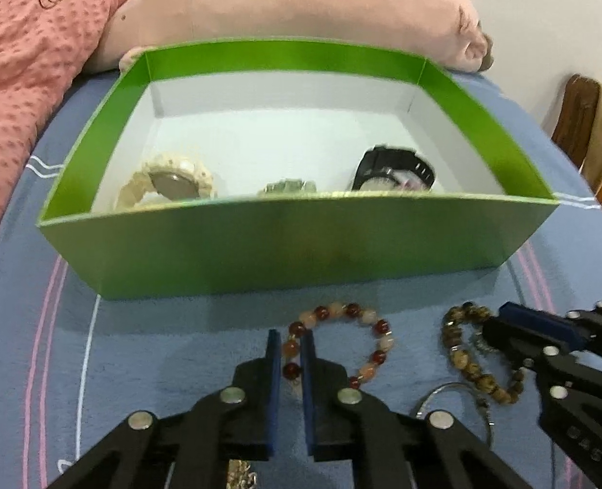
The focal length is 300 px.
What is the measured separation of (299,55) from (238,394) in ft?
0.87

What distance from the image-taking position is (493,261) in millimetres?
180

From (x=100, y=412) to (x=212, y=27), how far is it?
418mm

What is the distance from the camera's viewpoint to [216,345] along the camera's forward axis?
13.9 cm

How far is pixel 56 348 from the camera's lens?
0.12 metres

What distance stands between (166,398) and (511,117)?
1.929ft

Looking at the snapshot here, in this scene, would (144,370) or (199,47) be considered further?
(199,47)

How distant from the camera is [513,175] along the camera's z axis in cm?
16.9

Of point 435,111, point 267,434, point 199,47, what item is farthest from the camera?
point 435,111

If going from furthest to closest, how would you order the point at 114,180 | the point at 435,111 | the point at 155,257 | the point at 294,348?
the point at 435,111, the point at 114,180, the point at 294,348, the point at 155,257

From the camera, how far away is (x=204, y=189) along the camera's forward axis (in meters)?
0.16

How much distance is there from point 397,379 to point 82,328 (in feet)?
0.58

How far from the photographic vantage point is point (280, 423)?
12.1cm

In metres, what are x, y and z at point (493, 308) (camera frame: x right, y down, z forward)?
(0.131, 0.041, 0.168)

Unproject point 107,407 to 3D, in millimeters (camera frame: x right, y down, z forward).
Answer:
(-98, 81, 111)

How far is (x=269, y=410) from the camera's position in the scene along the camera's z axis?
0.245 feet

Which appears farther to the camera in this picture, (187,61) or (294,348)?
(187,61)

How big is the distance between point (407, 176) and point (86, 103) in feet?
1.25

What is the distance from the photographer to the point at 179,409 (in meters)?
0.12

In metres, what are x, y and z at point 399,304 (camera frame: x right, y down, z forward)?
(0.057, 0.034, 0.163)

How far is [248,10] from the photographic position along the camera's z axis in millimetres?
292

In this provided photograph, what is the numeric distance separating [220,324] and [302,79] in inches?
8.98

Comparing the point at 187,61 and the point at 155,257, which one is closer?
the point at 155,257
